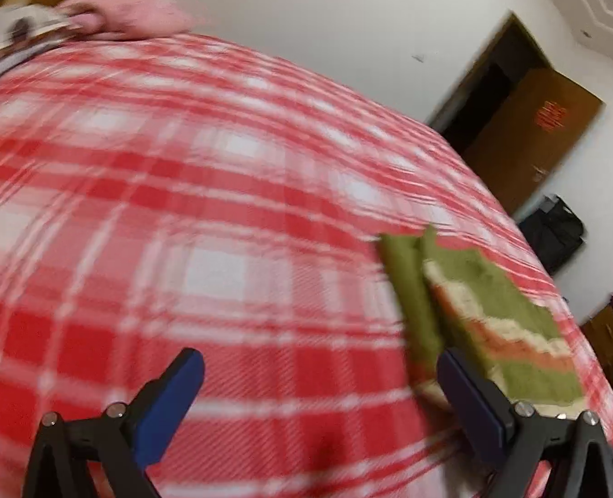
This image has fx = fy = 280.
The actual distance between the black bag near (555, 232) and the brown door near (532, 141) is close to 93.1 cm.
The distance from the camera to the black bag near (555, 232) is 156.6 cm.
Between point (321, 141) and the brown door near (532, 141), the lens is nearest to point (321, 141).
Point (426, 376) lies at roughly 17.8 cm from the camera.
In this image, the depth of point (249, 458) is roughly 10.0 cm.
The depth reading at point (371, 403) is 14.9 cm.
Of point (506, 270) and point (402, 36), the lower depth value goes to point (506, 270).
